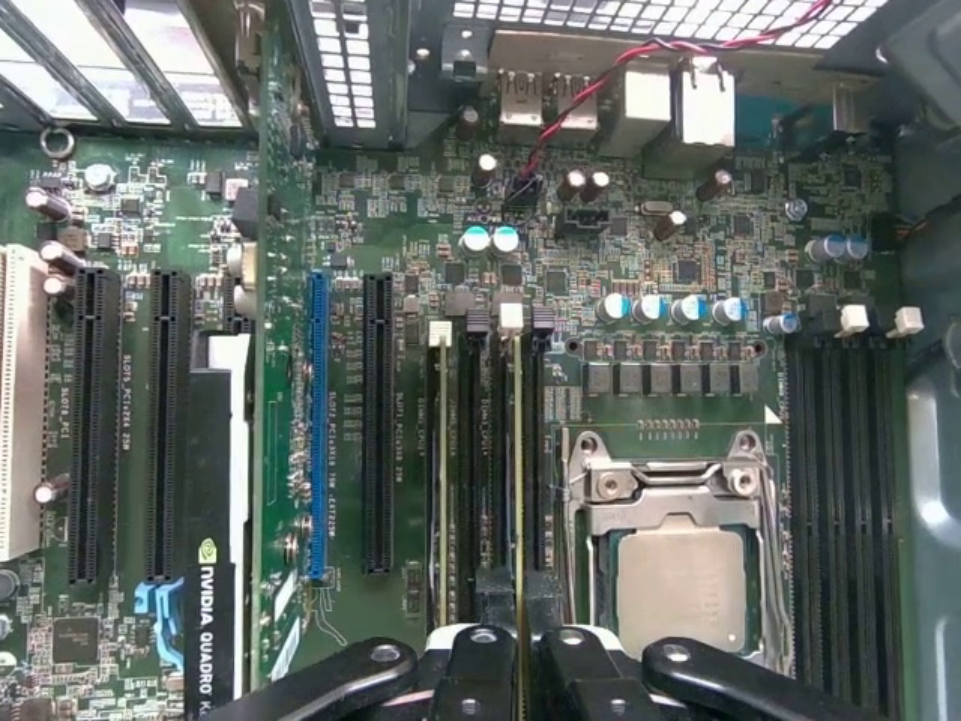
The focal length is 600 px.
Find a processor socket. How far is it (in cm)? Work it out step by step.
Pixel: (685, 579)
Opposite edges: (616, 588), (746, 581)
Size in pixels = √((746 - 616)² + (588 - 581)²) = 130 px
True size ≈ 4.4 cm
Depth = focal length × true size / size in pixels = 600 × 4.4 / 130 = 20.3 cm
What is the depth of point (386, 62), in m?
0.14
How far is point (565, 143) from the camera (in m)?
0.19
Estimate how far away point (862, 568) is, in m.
0.20
